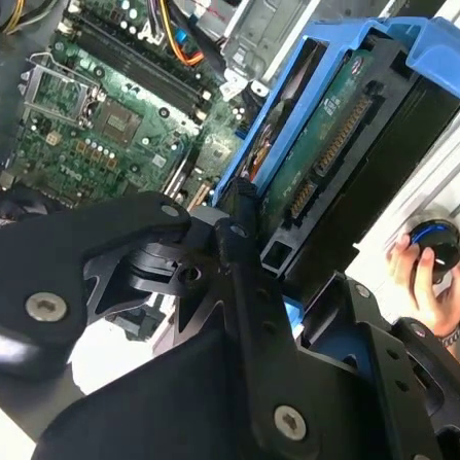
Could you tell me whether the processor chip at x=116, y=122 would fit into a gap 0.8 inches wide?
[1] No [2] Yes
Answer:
1
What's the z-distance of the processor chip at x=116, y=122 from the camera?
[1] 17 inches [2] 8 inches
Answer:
1
